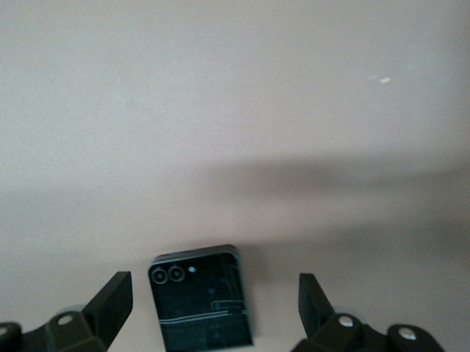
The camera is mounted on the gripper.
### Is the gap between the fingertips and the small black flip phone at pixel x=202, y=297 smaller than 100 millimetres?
Yes

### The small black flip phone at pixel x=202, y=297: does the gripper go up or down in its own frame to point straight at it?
Down

